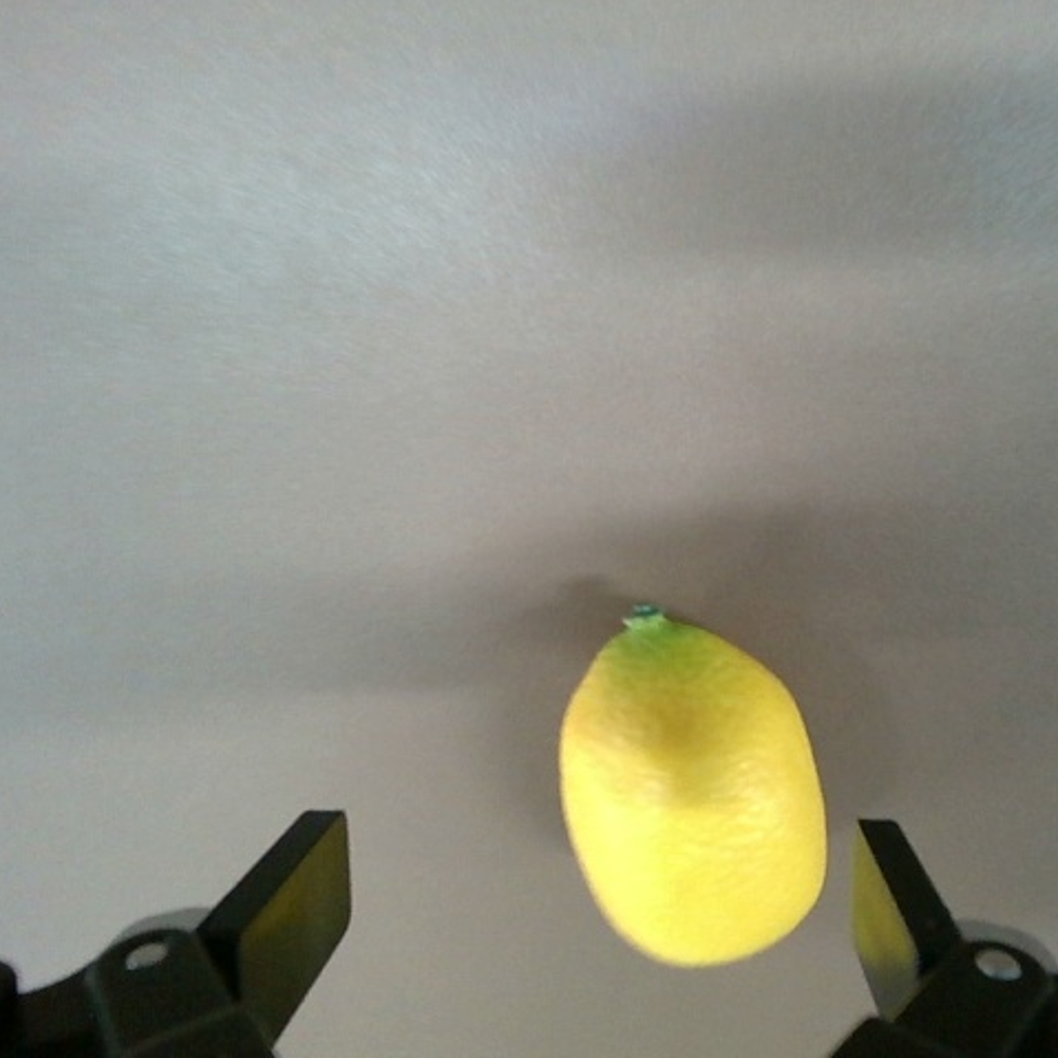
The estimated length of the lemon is 8.3 cm.
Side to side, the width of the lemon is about 5.8 cm.
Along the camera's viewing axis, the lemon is 17.8 cm out.
